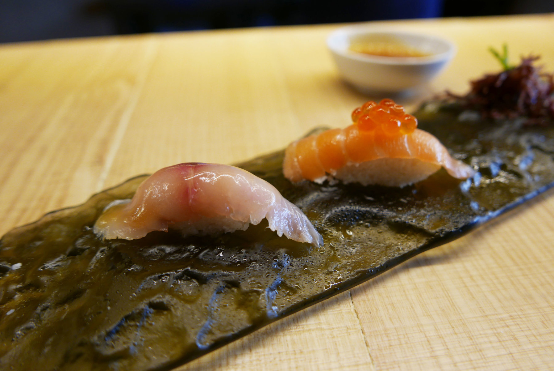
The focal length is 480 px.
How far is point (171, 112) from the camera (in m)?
0.29
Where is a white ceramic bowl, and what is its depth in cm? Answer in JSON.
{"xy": [388, 66], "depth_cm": 28.4}
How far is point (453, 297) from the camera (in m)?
0.17
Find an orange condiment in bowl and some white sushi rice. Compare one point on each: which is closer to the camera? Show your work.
Orange condiment in bowl: at (386, 49), depth: about 32.9 cm
White sushi rice: at (386, 172), depth: about 20.4 cm
Comparison: 20.4 < 32.9
Closer to the camera: white sushi rice
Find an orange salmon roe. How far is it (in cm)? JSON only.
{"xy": [384, 118], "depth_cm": 19.5}
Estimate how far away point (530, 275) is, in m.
0.18
